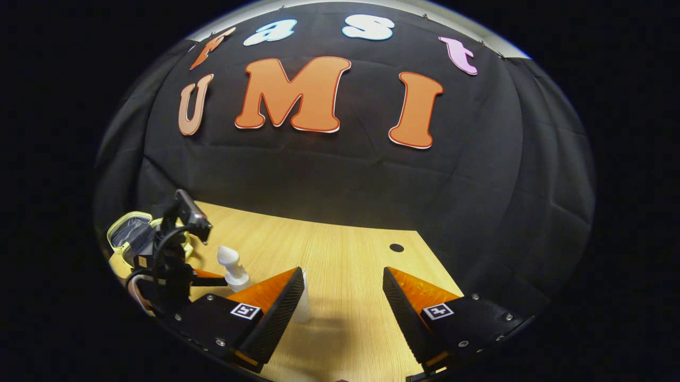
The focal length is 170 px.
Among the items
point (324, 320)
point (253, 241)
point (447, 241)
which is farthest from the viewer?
point (447, 241)

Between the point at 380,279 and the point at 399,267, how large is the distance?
0.269 ft

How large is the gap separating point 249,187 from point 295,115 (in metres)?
0.343

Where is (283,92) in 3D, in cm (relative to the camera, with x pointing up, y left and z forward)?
(37.2, 18.2, 41.8)

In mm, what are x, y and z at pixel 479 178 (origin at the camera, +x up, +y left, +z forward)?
(88, -576, 540)

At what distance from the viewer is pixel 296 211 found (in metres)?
0.636

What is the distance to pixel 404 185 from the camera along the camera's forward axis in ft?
1.874

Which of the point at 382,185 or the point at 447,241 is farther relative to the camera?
the point at 447,241

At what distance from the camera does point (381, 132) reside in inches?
19.12

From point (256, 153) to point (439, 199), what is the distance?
70.1 centimetres

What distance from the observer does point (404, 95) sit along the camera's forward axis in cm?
42.6

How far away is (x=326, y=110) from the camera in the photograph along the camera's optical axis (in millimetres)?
451

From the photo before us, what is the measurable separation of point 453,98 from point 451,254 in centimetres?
81.7

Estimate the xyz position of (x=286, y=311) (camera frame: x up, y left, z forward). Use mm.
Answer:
(-90, 38, 88)

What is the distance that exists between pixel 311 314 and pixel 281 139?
55.5 centimetres

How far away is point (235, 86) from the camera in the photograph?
0.393m

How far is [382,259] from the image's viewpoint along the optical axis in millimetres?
488

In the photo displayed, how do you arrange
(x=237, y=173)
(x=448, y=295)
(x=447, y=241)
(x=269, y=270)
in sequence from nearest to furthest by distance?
(x=448, y=295), (x=269, y=270), (x=237, y=173), (x=447, y=241)

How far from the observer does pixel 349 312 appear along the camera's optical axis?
0.289 meters

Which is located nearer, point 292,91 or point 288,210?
point 292,91

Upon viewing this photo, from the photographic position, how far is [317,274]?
403 mm

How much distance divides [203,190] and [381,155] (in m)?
0.770

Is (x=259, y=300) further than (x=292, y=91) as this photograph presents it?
No
